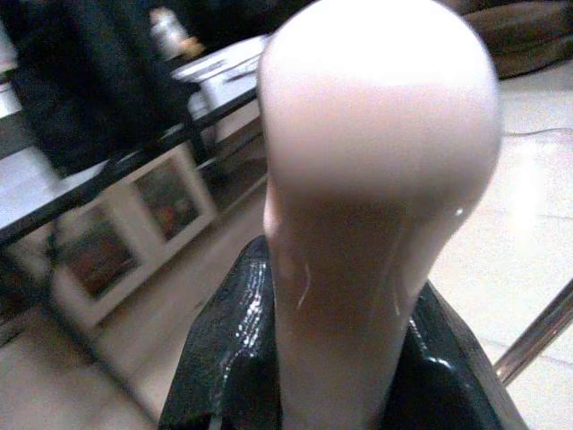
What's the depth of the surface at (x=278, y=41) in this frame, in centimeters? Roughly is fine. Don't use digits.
Six centimetres
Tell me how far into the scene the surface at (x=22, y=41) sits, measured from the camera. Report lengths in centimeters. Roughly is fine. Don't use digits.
Fifty-two centimetres
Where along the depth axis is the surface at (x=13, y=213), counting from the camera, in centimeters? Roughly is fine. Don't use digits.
Fifty-two centimetres
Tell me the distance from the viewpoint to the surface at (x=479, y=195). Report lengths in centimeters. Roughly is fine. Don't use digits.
Six centimetres
